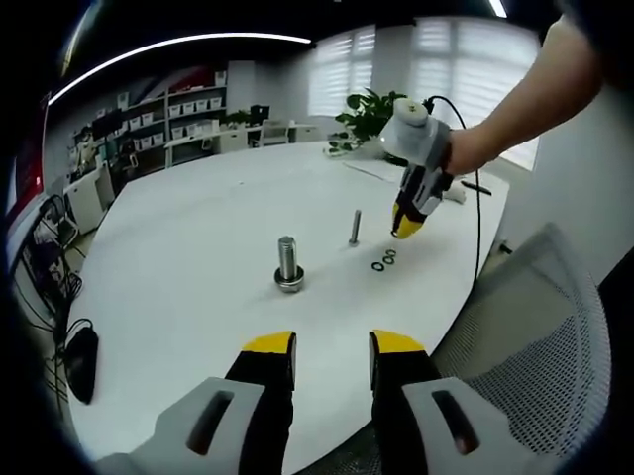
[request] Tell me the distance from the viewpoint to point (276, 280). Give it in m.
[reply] About 0.24m
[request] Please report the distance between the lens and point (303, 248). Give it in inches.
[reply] About 13in
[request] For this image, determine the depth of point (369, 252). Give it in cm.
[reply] About 33cm
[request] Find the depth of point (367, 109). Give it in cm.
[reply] About 83cm
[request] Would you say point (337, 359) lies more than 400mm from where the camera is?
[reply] No
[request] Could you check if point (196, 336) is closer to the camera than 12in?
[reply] Yes
